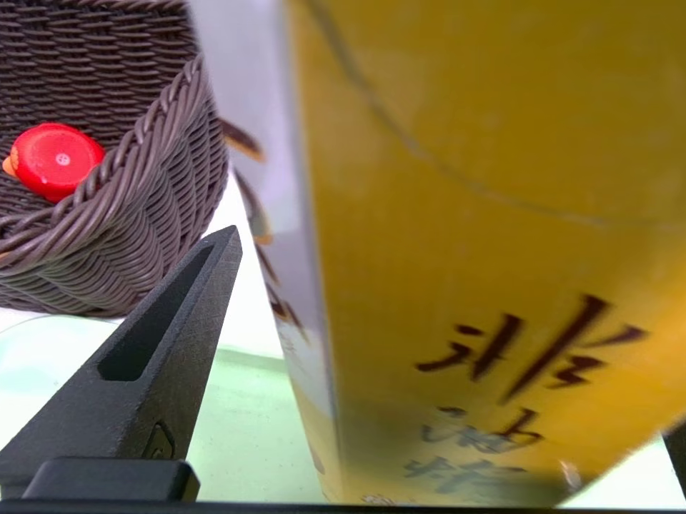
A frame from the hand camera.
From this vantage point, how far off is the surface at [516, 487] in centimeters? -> Somewhere near 8.0 centimeters.
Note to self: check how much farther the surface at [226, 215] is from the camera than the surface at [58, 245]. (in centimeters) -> About 14.5 centimeters further away.
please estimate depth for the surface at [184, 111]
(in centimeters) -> It's roughly 20.3 centimeters from the lens.
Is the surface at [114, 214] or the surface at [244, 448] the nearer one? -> The surface at [114, 214] is closer to the camera.
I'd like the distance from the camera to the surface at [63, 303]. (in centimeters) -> Approximately 22.6 centimeters.
